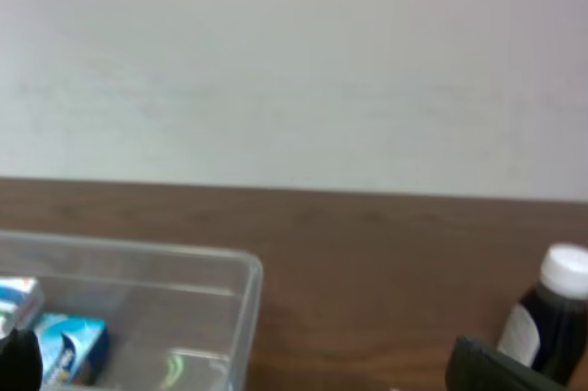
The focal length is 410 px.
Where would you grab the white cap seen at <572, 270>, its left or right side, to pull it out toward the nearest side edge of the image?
Right
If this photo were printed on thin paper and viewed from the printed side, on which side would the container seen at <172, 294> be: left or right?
Left
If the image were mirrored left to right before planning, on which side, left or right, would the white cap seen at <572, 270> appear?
Left
